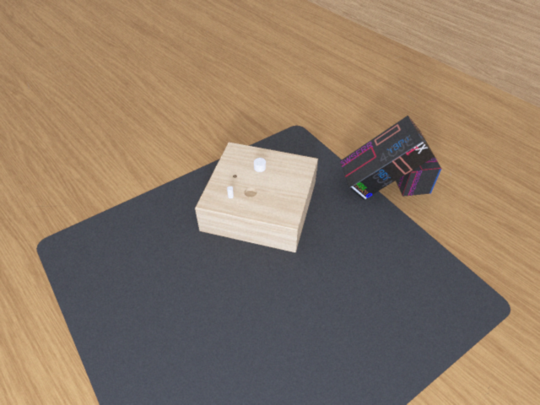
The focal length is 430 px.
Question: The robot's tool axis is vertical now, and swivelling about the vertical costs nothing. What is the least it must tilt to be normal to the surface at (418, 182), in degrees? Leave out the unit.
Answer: 90

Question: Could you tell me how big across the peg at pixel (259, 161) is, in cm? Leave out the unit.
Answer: 1.2

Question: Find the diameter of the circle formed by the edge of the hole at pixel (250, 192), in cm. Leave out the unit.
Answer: 1.3

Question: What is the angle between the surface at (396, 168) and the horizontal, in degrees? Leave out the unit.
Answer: 90

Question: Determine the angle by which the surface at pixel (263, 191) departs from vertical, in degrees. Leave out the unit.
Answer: 90

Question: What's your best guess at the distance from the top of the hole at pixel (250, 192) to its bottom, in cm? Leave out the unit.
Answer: 0.4

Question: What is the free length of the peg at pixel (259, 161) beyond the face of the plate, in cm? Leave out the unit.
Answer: 0.8

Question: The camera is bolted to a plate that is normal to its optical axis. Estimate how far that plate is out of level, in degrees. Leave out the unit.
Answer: 41

